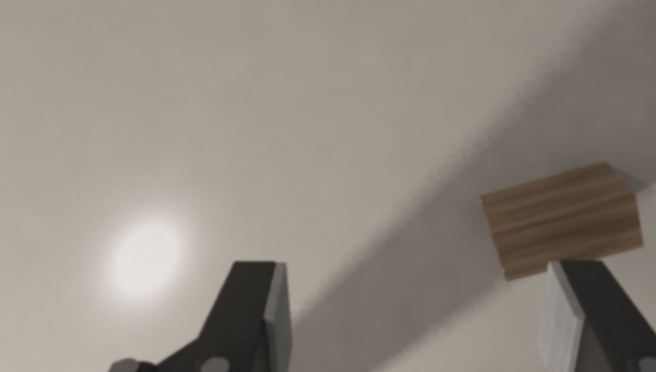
When the block at x=562, y=220 and the point at x=375, y=351 are compared by camera distance, the farther is the point at x=375, y=351.
The point at x=465, y=345 lies at roughly 44.9 centimetres from the camera.
Relative to the camera, the point at x=544, y=282 is deeper than the point at x=214, y=27 by 7.0 centimetres.
The camera is separated from the point at x=19, y=243 by 42.9 centimetres.
Of the point at x=71, y=300 and the point at x=624, y=171, the more distant from the viewpoint is the point at x=71, y=300.
Measured point to point, the point at x=214, y=27 and the point at x=375, y=351 are 26.7 centimetres apart.
